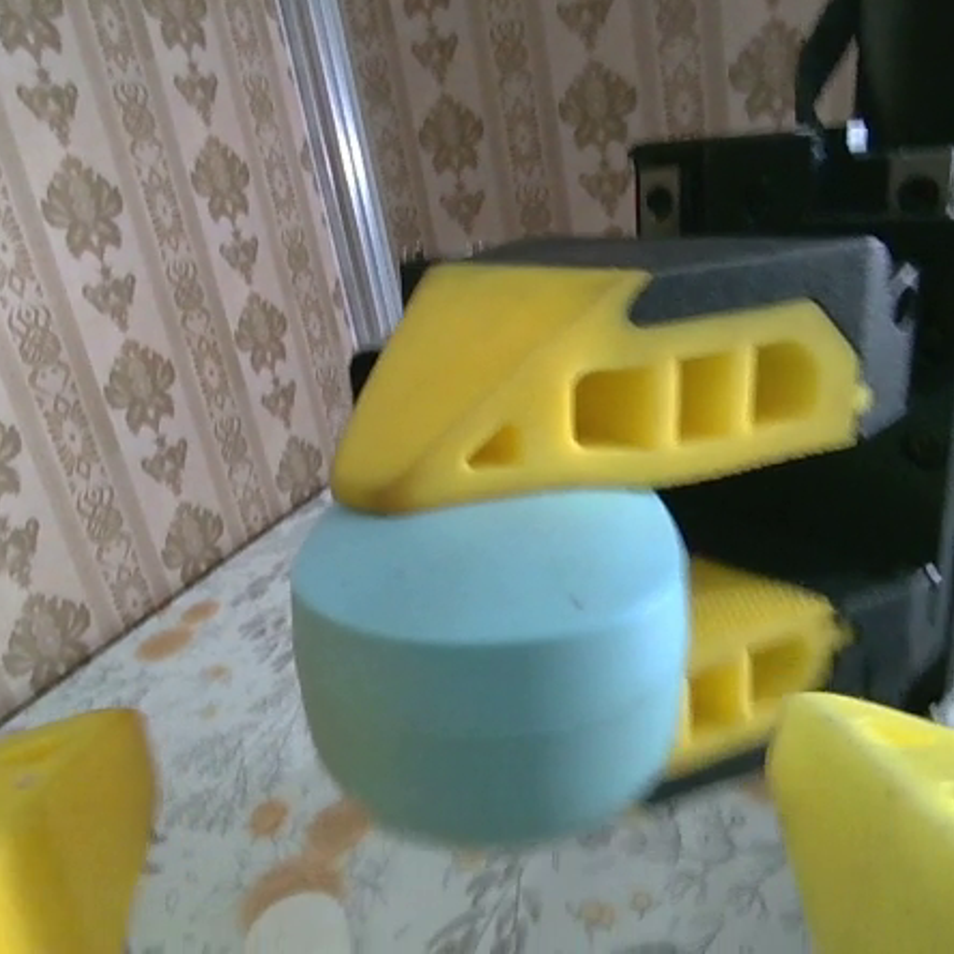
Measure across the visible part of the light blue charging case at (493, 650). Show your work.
Real size ~ 3.3 cm
Edges: (484, 503), (505, 844)
Apparent size = sqrt((505 - 484)**2 + (844 - 503)**2) = 342 px
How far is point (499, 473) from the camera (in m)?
0.089
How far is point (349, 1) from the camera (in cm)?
76.4
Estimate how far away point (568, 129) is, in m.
0.711
